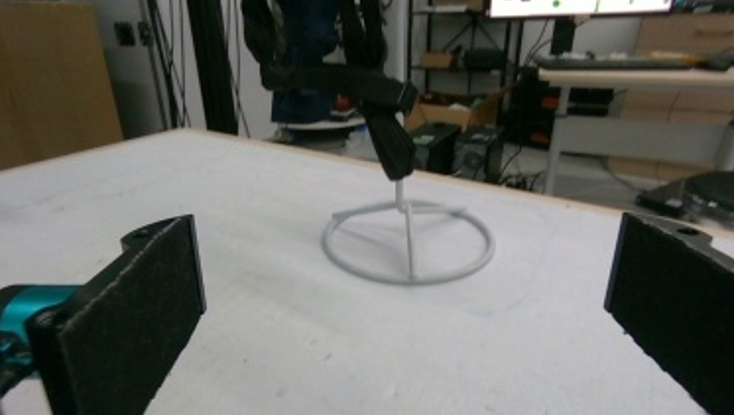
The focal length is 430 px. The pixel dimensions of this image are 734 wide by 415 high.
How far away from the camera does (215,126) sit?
4.804ft

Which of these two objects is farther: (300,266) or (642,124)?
(642,124)

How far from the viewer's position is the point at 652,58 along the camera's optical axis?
4.621ft

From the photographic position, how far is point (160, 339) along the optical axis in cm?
7.3

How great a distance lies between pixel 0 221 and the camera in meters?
0.390

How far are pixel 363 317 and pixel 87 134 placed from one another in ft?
6.556

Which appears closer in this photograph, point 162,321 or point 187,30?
point 162,321

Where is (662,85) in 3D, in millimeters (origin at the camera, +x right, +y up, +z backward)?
(811, 336, -1189)

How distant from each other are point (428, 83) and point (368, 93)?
3.241 meters

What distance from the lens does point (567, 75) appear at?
4.215 ft

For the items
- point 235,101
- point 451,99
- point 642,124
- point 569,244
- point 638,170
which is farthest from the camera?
point 451,99

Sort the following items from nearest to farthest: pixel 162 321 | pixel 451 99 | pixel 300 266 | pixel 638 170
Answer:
pixel 162 321, pixel 300 266, pixel 638 170, pixel 451 99

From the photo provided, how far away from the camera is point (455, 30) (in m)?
3.167

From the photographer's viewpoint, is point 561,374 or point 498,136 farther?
point 498,136

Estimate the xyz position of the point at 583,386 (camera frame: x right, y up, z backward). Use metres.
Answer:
(0.108, -0.090, -0.214)

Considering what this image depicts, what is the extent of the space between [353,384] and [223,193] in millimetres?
295

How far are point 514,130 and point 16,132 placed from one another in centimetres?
256.2

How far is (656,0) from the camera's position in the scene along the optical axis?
143.0 centimetres

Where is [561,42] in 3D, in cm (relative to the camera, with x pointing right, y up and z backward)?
(74.0, 62.9, -164.2)

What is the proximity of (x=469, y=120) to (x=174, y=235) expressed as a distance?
254.5 cm

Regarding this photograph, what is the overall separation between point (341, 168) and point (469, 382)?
345 millimetres

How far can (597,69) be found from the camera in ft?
4.418

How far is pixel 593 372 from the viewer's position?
0.727 ft
